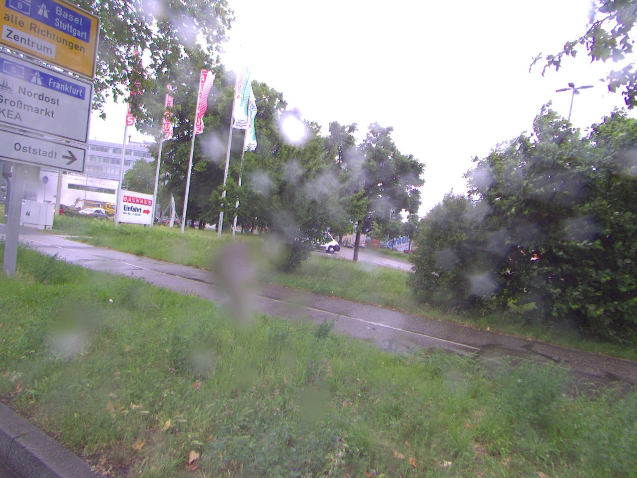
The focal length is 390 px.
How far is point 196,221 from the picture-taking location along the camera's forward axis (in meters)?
54.1

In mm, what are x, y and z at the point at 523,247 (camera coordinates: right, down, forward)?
(4567, 176, 8780)

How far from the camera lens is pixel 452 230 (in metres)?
9.69

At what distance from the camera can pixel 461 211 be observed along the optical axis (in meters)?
10.0

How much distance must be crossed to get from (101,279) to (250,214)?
596 centimetres

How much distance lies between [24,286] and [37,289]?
315mm

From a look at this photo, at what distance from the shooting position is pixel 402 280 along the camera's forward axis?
531 inches

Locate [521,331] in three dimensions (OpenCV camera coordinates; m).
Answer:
(4.28, 1.88, 8.26)

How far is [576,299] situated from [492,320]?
169 centimetres

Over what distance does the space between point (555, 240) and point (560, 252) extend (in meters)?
0.31

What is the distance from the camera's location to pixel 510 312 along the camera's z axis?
380 inches

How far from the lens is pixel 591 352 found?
741 centimetres

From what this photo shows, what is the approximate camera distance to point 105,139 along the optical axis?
7610 millimetres

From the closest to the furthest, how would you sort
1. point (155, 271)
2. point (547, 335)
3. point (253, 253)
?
1. point (547, 335)
2. point (155, 271)
3. point (253, 253)

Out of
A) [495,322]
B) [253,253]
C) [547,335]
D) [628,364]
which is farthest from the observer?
[253,253]

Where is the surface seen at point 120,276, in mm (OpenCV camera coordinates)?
(-4287, 781, 8466)

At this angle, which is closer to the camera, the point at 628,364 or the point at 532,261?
the point at 628,364

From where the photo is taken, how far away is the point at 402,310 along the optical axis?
9307 mm

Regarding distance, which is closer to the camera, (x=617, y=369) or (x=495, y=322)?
(x=617, y=369)

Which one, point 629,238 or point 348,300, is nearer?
point 629,238

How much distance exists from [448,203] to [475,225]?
0.96 m

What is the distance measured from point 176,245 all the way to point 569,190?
14282 mm

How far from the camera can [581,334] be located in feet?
29.5
